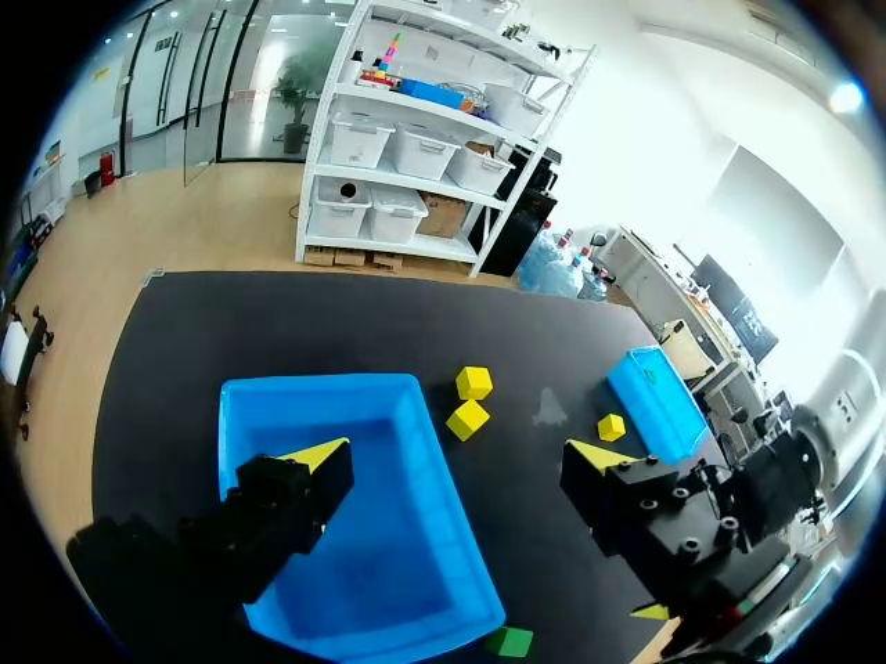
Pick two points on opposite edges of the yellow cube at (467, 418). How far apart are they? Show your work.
True size ≈ 4.1 cm
Edge pixels: (453, 432), (481, 407)
Apparent size = √((481 − 453)² + (432 − 407)²) = 38 px
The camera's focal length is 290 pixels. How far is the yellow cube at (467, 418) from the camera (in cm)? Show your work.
Depth = focal length × true size / apparent size = 290 × 4.1 / 38 = 31.3 cm
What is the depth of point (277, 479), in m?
0.06
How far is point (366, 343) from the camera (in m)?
0.34
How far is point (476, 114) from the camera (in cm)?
118.0
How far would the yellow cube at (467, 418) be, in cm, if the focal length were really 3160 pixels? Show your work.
Depth = focal length × true size / apparent size = 3160 × 4.1 / 38 = 340.9 cm
